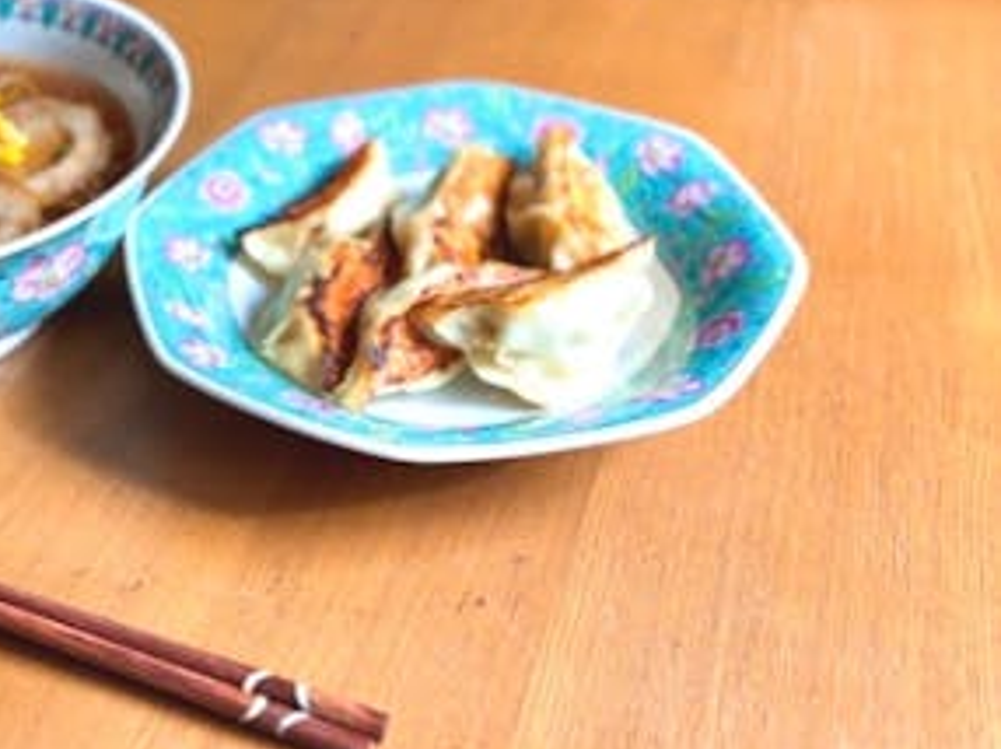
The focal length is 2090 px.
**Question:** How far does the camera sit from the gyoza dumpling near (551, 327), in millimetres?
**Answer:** 611 millimetres

